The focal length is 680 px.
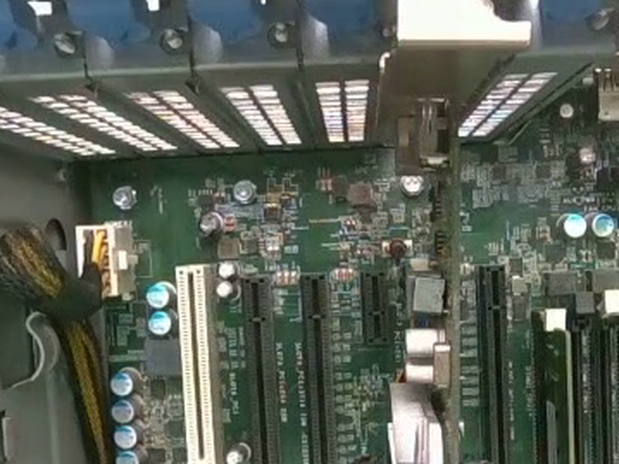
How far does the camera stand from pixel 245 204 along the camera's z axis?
0.793 ft

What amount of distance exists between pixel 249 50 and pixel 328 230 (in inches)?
4.49

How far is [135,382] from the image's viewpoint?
240 mm

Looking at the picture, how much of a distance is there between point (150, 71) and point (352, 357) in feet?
0.444

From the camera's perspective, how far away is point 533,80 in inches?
5.97

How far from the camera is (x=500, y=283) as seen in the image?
228 mm

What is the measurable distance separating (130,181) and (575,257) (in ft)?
0.522

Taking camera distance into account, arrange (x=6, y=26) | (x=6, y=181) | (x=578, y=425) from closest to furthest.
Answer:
(x=6, y=26)
(x=6, y=181)
(x=578, y=425)

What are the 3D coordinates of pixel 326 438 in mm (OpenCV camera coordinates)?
(6, 73, 235)

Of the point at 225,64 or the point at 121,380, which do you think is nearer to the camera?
the point at 225,64

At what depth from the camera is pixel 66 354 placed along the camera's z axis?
0.228m

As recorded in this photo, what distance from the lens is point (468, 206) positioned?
23.7 cm

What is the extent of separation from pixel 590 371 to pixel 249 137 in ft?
0.465

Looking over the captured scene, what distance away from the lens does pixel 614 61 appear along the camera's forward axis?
0.675 ft

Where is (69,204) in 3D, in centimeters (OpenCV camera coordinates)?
(-8.1, -0.9, 24.1)

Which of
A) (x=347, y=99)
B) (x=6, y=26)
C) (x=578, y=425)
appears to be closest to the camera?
(x=6, y=26)

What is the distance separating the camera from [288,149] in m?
0.239

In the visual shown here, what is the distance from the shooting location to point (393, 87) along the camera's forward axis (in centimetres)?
13.7

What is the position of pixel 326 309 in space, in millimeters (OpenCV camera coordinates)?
(6, 27, 232)

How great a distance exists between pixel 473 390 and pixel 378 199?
7.6 centimetres

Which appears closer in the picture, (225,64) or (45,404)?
(225,64)

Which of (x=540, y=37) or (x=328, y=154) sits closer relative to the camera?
(x=540, y=37)

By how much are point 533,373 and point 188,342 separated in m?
0.120
